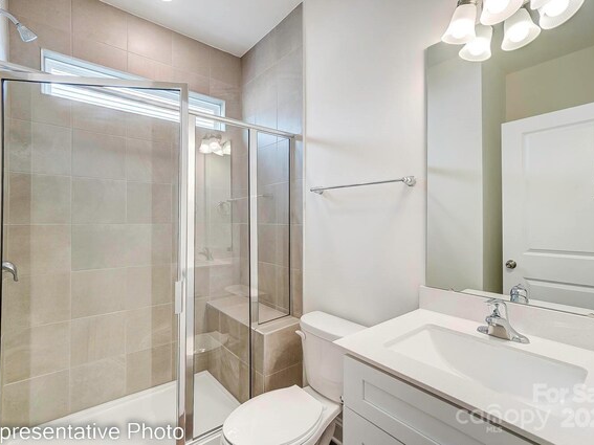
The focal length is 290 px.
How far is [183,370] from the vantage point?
1532mm

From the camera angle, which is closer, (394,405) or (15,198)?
(394,405)

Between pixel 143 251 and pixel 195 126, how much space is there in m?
0.81

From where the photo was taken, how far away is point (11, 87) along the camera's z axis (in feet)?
4.35

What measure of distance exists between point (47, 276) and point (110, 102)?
3.30 feet

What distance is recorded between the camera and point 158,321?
5.78 feet

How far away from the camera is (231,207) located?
184 centimetres

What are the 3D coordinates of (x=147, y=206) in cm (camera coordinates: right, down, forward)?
(-87, -9, 170)

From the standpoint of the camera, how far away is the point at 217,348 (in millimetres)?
1821

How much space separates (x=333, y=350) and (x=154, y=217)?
1.23 meters

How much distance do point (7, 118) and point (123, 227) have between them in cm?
69

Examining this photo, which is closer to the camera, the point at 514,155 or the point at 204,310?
the point at 514,155

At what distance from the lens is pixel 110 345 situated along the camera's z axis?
1760 mm

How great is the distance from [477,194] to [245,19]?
6.38 feet

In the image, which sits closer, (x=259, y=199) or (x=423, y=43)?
(x=423, y=43)

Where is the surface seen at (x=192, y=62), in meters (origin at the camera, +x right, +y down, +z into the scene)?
(-0.80, -1.23, 2.23)

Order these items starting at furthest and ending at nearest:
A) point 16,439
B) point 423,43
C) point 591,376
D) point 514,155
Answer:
point 16,439, point 423,43, point 514,155, point 591,376

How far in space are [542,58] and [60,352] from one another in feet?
8.50

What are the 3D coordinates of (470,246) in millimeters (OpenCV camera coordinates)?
(693, 96, 1123)

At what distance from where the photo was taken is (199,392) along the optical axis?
5.56 feet

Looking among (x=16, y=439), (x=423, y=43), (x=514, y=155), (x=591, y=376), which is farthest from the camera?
(x=16, y=439)

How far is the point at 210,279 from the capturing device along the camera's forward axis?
1770mm

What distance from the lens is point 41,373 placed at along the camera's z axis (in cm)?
159
